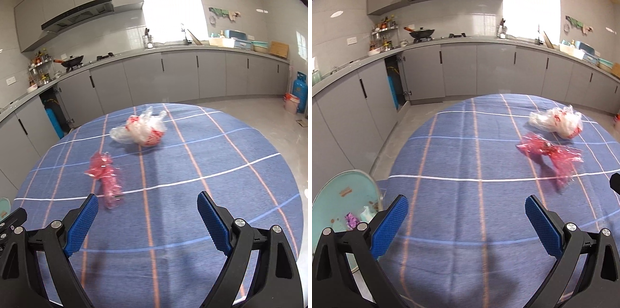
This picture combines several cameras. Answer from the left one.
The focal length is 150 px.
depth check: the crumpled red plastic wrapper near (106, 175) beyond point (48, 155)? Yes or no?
No

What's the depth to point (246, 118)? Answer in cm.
141 centimetres

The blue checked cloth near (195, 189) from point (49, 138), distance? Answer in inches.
55 inches

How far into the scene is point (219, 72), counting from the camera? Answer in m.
1.52 metres

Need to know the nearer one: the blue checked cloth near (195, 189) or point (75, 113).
The blue checked cloth near (195, 189)

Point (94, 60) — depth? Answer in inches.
57 inches

